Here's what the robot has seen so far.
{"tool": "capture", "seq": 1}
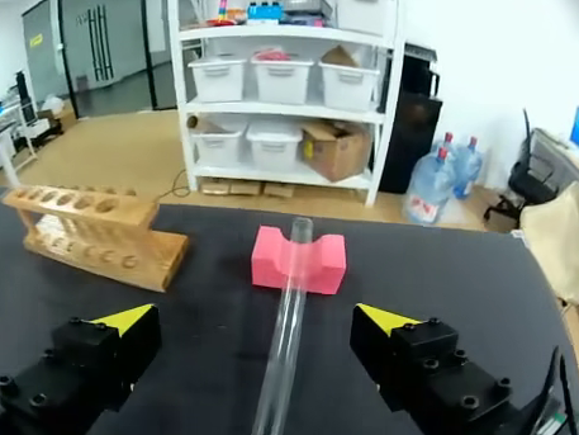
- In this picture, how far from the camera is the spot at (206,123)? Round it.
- 5ft.
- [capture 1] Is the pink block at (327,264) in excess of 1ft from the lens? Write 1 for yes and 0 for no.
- 0
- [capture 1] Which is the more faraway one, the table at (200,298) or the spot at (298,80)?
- The spot at (298,80).
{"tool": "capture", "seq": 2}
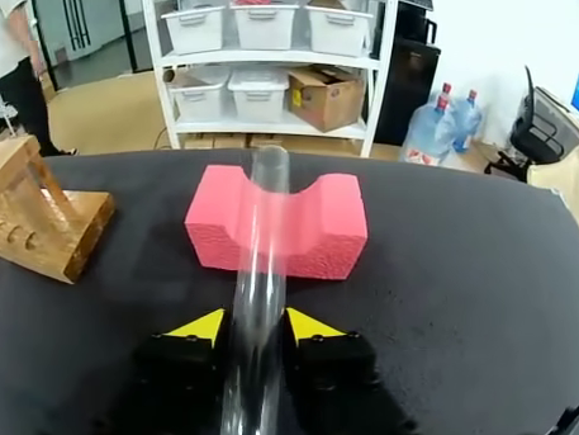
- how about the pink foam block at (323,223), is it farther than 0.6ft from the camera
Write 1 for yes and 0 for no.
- 0
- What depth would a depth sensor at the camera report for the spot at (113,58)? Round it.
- 8ft.
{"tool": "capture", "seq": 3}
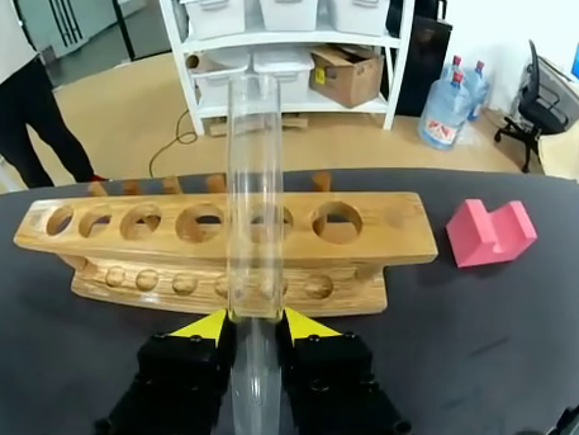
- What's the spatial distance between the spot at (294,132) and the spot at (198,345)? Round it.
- 5ft.
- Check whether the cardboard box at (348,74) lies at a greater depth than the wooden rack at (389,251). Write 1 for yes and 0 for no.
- 1
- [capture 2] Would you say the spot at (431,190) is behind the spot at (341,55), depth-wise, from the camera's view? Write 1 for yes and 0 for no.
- 0
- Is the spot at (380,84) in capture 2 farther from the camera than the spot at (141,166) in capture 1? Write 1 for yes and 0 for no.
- 0
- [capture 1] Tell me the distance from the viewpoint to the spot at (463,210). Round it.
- 6ft.
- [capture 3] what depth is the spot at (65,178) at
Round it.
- 4ft.
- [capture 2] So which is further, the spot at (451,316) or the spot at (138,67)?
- The spot at (138,67).
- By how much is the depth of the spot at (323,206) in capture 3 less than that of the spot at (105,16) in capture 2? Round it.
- 6ft.
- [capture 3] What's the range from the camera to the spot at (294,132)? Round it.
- 5ft.
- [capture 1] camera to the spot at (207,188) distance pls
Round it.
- 5ft.
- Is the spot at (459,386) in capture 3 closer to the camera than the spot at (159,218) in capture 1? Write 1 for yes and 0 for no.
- 1
